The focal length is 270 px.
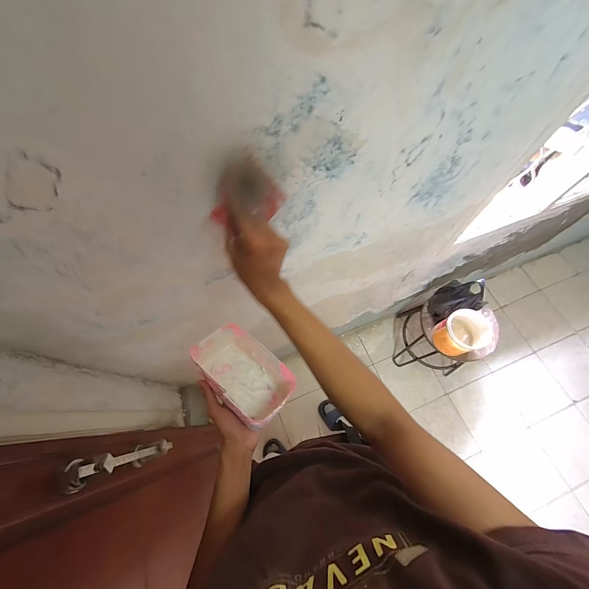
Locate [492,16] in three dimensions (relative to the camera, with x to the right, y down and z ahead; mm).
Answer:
(241, -339, 333)

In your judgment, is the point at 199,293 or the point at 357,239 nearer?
the point at 199,293

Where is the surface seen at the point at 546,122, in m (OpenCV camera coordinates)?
(0.515, -0.351, 0.558)

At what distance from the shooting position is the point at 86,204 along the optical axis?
0.345m

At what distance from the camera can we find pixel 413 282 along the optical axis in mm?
1222

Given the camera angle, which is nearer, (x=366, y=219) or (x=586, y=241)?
(x=366, y=219)

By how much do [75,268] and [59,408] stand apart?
40.7cm

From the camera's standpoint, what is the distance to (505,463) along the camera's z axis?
4.484ft

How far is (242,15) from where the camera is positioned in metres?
0.257

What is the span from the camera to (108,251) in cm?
43.4

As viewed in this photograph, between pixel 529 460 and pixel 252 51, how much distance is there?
1.978 meters

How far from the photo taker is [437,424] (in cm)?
134.3

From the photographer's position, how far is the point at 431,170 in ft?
1.826

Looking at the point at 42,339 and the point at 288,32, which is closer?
the point at 288,32

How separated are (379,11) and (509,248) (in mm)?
1412

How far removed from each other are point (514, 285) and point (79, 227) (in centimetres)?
222.5

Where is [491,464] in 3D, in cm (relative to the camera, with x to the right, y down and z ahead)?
(98.6, 85.0, 136.2)

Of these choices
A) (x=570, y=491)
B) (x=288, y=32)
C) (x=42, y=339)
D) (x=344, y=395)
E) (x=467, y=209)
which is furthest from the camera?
(x=570, y=491)

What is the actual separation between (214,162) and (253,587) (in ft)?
1.491

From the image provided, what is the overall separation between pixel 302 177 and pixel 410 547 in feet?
1.500

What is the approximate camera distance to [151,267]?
499 mm

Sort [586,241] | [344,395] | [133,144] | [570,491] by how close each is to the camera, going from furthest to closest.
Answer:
[586,241], [570,491], [344,395], [133,144]

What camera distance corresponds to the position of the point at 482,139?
1.736ft
